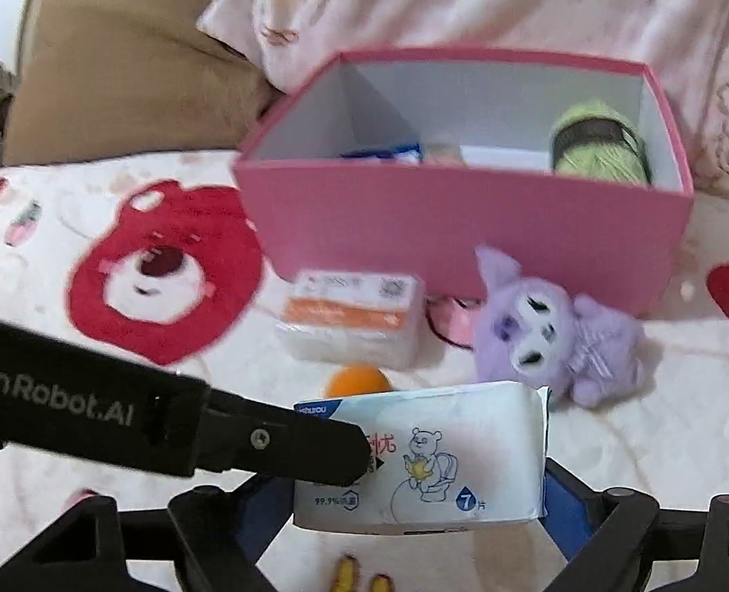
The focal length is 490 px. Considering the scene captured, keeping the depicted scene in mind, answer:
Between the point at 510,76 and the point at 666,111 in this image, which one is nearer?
the point at 666,111

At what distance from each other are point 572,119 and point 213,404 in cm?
37.6

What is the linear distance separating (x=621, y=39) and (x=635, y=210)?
0.242 m

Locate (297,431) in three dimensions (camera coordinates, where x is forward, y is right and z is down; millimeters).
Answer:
(110, -16, 30)

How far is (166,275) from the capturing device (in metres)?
0.413

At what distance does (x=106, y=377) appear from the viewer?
0.244 ft

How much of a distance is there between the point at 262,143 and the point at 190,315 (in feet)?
0.462

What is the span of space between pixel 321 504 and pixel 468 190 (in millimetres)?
196

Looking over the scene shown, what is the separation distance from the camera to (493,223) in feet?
0.928

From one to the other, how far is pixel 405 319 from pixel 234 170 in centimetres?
14.7

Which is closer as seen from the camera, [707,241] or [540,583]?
[540,583]

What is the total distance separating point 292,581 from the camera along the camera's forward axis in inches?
8.59

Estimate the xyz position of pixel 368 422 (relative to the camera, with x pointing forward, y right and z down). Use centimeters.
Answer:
(13.8, 0.1, 3.5)

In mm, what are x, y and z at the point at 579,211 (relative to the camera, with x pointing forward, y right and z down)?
(255, 117, -49)

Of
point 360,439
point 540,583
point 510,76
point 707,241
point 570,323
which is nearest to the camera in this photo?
point 360,439

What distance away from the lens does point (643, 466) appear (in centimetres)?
23.0

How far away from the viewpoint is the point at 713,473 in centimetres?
21.4

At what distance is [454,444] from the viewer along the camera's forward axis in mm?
127

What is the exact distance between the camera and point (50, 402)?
6.9cm

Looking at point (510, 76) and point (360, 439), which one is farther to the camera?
point (510, 76)

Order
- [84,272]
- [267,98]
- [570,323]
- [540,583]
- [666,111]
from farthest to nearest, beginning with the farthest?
[267,98] > [84,272] > [666,111] > [570,323] > [540,583]

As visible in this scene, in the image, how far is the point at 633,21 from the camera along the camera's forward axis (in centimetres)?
35.3

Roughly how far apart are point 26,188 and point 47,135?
92 millimetres
